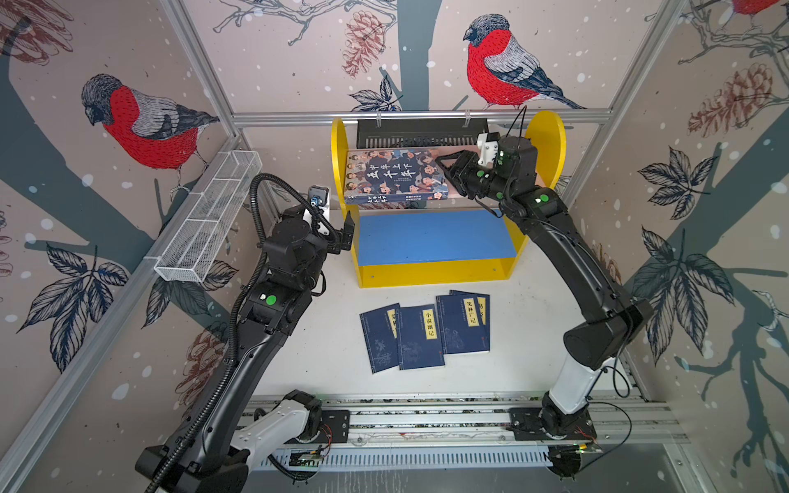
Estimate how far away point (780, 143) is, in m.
0.533
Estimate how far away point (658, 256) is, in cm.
78.0
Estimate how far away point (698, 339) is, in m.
0.679
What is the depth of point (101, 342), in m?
0.521
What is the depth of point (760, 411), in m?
0.567
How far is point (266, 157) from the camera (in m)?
1.066
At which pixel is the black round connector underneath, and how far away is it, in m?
(570, 457), 0.726 m
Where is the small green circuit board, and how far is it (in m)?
(317, 459), 0.706 m
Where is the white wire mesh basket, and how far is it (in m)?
(192, 252), 0.715 m
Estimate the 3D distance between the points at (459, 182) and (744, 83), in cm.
56.7
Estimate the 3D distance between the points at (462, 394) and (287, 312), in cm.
58.6
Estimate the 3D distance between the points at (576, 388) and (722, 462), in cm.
41.5
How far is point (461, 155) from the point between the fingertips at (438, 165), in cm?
8.6
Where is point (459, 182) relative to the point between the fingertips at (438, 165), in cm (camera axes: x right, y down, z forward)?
3.5, 5.4, -7.7
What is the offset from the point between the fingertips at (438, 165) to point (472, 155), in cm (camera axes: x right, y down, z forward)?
5.9, 0.3, -9.6
